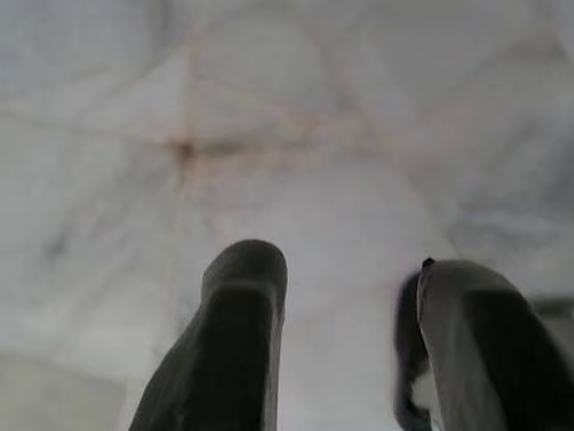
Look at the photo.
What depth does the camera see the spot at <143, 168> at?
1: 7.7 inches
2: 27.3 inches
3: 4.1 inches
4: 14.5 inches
2
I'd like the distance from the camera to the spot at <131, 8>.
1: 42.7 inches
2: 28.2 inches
2
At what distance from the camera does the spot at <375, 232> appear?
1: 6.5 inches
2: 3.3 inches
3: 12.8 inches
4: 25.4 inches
4
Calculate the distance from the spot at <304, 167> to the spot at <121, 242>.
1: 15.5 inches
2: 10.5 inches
2
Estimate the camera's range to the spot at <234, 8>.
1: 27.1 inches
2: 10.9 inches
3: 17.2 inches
1
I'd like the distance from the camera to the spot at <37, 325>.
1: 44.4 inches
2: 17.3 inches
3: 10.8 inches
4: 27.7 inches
4
